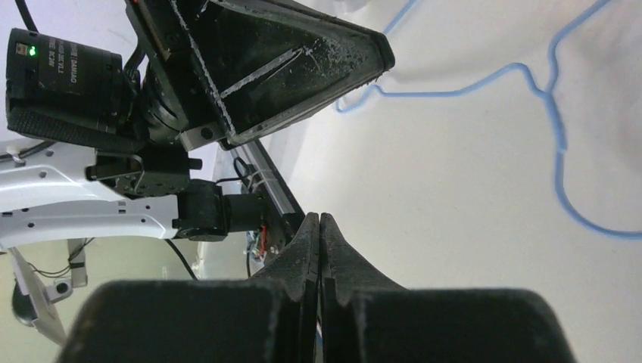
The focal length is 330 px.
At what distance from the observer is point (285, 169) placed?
498 millimetres

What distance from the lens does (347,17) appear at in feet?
1.193

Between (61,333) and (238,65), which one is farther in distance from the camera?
(61,333)

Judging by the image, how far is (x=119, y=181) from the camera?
26.0 centimetres

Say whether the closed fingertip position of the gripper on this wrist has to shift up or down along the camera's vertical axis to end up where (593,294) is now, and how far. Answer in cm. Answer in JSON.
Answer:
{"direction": "down", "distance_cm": 4.5}

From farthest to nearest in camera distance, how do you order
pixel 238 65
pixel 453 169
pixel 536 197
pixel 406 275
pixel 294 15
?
pixel 406 275
pixel 453 169
pixel 536 197
pixel 238 65
pixel 294 15

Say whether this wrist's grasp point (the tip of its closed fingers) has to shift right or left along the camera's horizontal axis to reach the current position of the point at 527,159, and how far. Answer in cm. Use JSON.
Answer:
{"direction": "right", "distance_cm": 13.1}

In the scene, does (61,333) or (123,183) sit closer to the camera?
(123,183)

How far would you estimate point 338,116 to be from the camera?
380 mm

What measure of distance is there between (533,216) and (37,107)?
29.5cm

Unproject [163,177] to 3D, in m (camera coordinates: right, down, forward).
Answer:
(-0.130, -0.003, 0.263)

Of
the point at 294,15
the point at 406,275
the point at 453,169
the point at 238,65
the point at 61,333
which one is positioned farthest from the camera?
the point at 61,333

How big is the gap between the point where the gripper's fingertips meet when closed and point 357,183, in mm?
207

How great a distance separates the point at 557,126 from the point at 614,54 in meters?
0.043

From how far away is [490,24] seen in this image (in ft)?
0.740

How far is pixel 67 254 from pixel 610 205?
983 millimetres

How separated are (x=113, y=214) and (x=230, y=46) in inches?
13.78

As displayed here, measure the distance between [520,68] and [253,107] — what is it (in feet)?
0.568

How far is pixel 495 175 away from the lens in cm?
22.4

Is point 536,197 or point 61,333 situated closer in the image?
point 536,197

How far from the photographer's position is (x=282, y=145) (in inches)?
20.01

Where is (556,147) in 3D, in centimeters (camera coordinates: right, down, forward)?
(13.8, -2.0, 19.2)

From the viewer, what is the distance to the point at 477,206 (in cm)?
23.5

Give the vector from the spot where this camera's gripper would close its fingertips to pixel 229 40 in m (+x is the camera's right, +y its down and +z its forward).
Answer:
(-0.042, -0.082, 0.000)

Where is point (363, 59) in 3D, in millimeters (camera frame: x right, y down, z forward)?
(14, -45, 120)

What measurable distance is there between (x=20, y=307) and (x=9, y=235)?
395 mm

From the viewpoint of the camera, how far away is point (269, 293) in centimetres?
3.3
